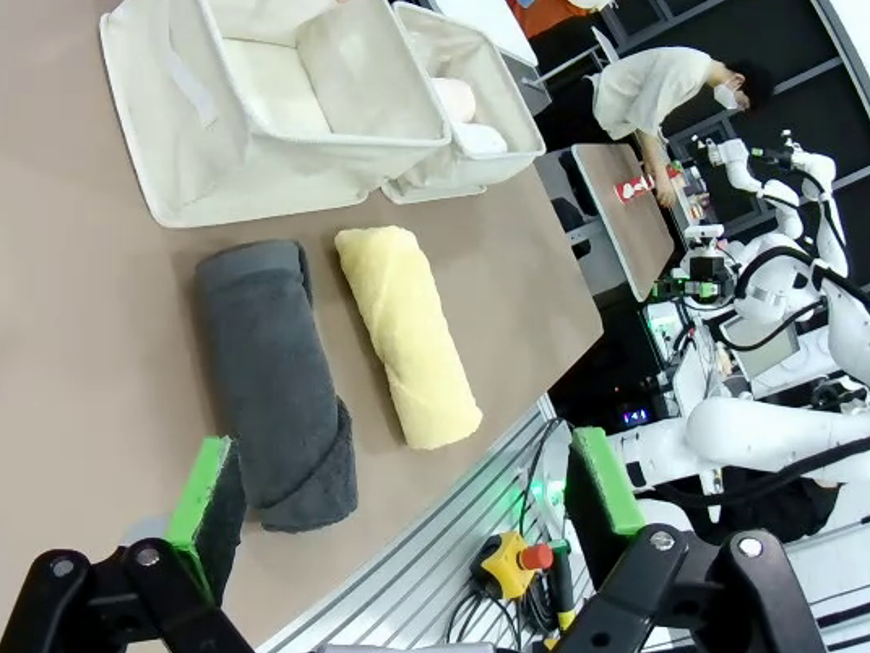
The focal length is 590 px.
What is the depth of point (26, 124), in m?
0.365
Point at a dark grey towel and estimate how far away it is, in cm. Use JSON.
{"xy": [284, 413], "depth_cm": 38.5}
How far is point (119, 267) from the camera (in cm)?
39.4
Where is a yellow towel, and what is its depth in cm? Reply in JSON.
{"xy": [385, 263], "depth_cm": 54.7}
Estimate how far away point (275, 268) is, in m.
0.409
